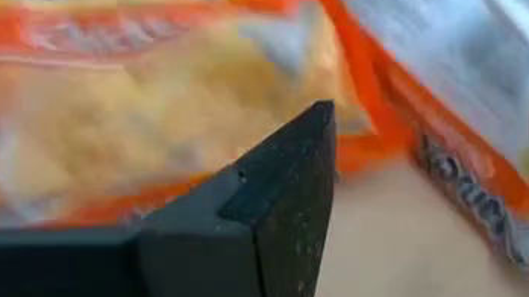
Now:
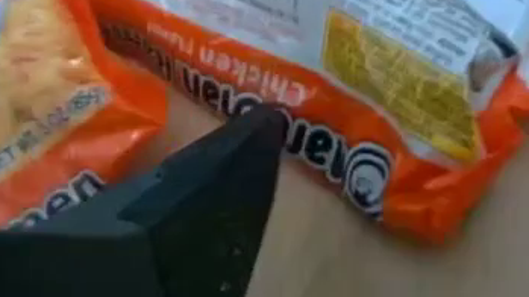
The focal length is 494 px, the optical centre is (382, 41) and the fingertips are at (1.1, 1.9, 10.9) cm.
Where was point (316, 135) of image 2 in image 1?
[490, 201]
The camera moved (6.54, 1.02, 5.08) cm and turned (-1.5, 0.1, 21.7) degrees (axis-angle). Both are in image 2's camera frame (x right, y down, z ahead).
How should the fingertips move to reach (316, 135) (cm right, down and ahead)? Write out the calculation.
Same point in image 1: (490, 201)
Lens distortion: small
With the camera's turn undone = (490, 201) rotated by (1.5, -0.1, -21.7) degrees = (537, 137)
Disparity in x = 537 - 316 = 221 px
Pixels from centre = 537 - 382 = 155 px
Depth = (focal length · move right - pixels from centre · move ahead) / disparity = (494 · 6.54 - 155 · 5.08) / 221 = (3230.76 - 787.4) / 221 = 2443.36 / 221 = 11.1 cm
Right of the camera = (x - centre x) · depth / focal length = (316 - 382) · 11.1 / 494 = -1.5 cm
Down from the camera = (y - centre y) · depth / focal length = (135 - 41) · 11.1 / 494 = 2.1 cm
Offset = (right, down, depth) - fingertips = (-1.5, 2.1, 11.1) - (1.1, 1.9, 10.9) = (-2.6, 0.2, 0.2) cm
Would the fingertips close on that exact spot? maybe
